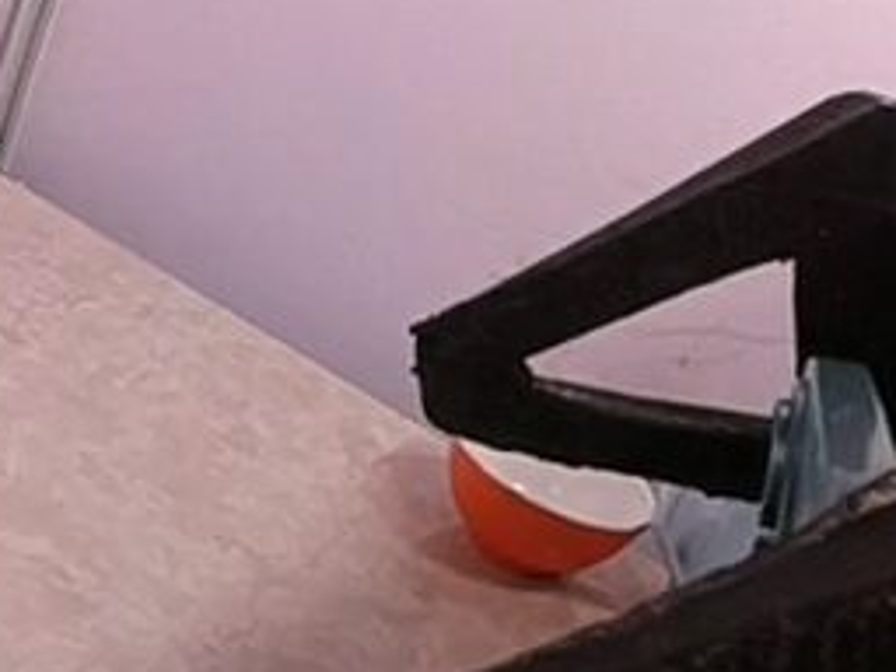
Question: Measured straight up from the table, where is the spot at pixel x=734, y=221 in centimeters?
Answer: 27.5 centimetres.

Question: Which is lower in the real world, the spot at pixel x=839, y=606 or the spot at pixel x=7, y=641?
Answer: The spot at pixel x=7, y=641.

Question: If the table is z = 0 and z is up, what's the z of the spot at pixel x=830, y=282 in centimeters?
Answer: 27.3 centimetres.

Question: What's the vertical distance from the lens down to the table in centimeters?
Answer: 30.0 centimetres.

